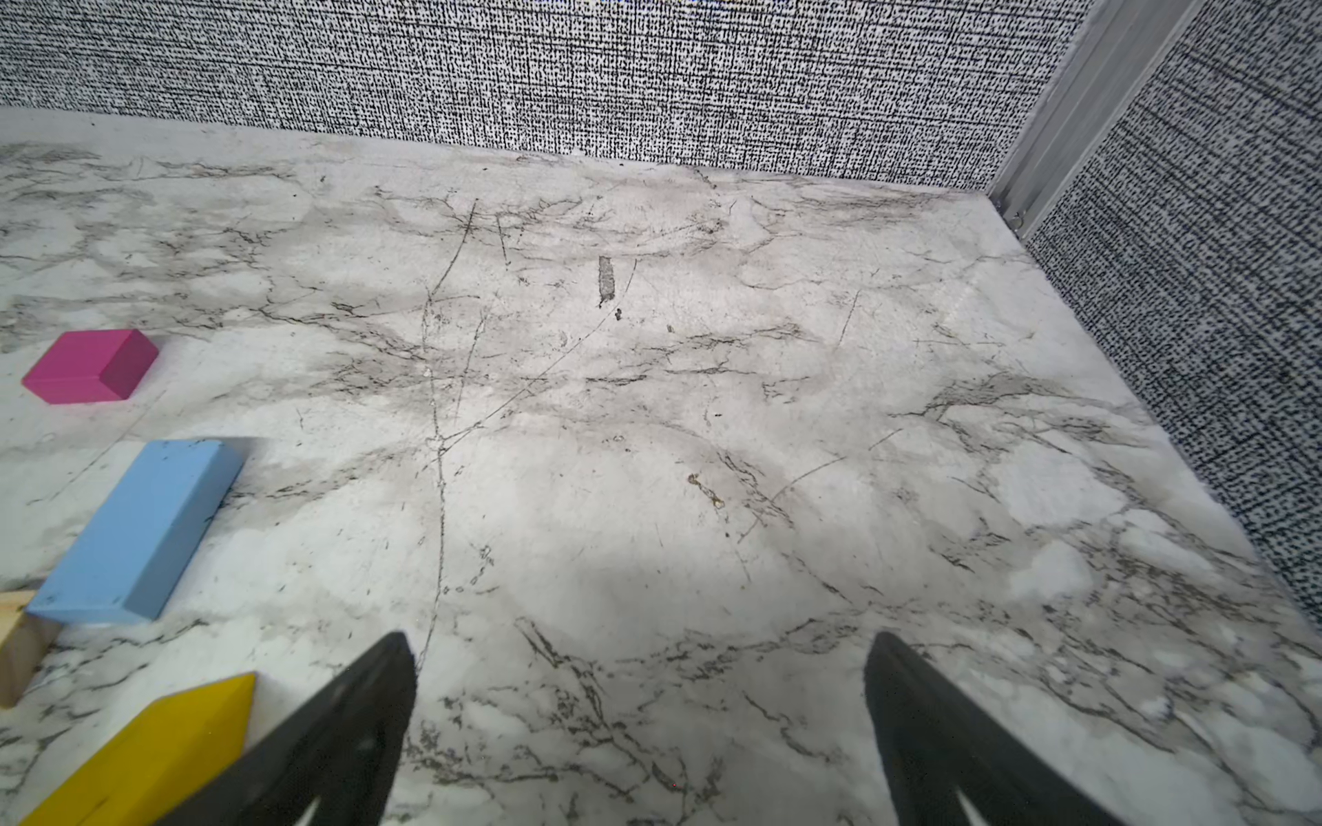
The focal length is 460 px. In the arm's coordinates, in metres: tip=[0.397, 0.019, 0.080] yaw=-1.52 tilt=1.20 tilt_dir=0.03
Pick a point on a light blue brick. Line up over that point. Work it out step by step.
Light blue brick: at (117, 575)
Where the gripper would land: (626, 724)
Offset right in the picture ≈ -0.166 m
Offset up in the picture ≈ 0.036 m
Picture right, in the arm's axes = (cos(yaw), sin(yaw)) = (cos(-1.52), sin(-1.52)) = (0.051, -0.999)
Picture up, in the arm's axes = (-sin(yaw), cos(yaw)) = (0.999, 0.051)
Move = offset right × picture right + offset up × picture up = -0.166 × (0.051, -0.999) + 0.036 × (0.999, 0.051) = (0.027, 0.168) m
Goal = tip + move = (0.397, 0.019) + (0.027, 0.168) = (0.424, 0.187) m
Distance to move = √(0.027² + 0.168²) = 0.170 m
Lined up already (within 0.02 m)? 0.170 ≥ 0.02, so no
